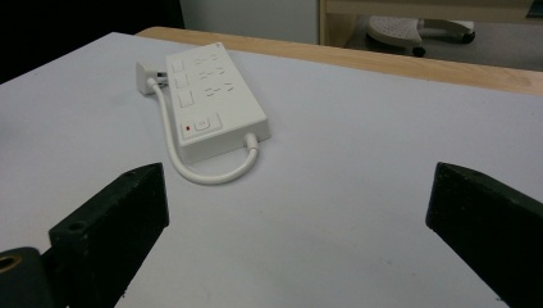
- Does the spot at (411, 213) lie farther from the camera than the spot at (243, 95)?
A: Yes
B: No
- B
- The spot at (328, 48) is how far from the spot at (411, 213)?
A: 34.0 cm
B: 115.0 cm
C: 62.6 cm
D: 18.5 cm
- A
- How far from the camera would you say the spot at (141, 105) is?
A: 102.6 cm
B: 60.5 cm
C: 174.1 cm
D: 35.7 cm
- D
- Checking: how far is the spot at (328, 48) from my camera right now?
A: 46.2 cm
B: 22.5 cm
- A
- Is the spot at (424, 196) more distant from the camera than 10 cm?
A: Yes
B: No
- A
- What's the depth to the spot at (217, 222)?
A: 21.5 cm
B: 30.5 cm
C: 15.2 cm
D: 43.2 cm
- A
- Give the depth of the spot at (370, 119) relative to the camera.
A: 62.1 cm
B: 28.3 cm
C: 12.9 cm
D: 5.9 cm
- B
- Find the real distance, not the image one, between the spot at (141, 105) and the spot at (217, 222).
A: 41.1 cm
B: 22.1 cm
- B
